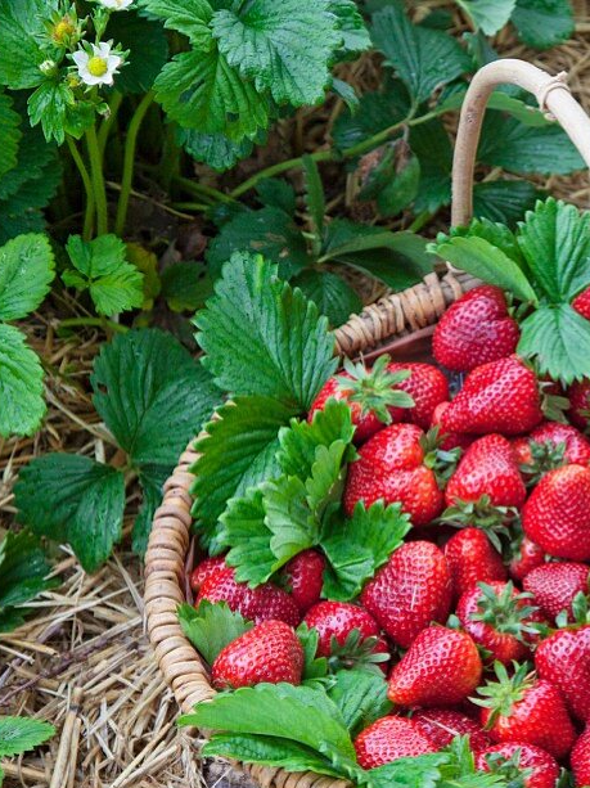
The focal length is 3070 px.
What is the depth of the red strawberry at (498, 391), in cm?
125.7
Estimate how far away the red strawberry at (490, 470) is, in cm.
124.1
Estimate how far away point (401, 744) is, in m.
1.165
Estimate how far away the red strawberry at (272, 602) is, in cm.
121.9
